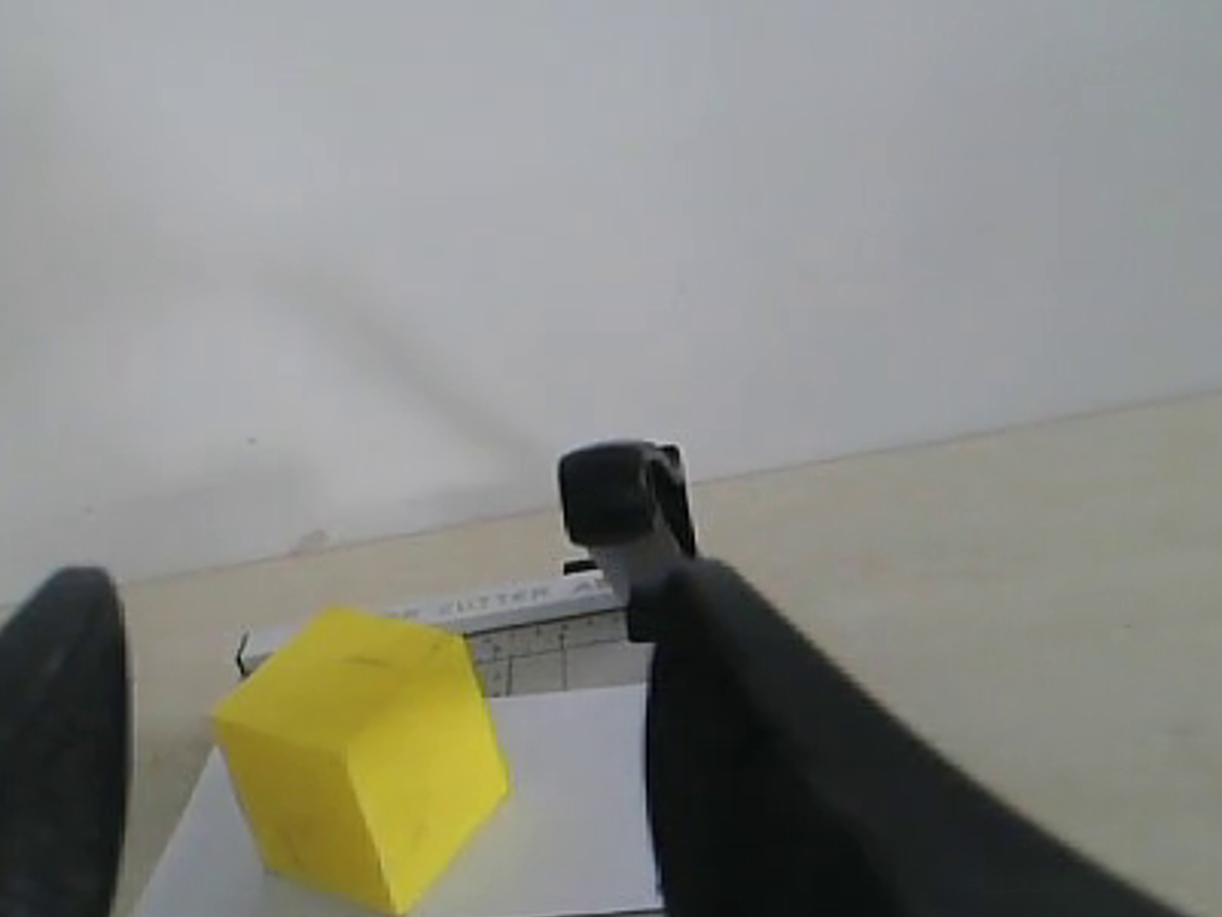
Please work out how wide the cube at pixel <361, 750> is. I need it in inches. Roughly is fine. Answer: About 3 in
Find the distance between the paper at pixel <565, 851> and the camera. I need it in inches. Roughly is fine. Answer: About 18 in
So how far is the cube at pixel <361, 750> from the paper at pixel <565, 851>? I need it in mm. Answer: About 76 mm
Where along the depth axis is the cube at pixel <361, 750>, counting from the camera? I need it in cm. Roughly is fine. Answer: About 44 cm
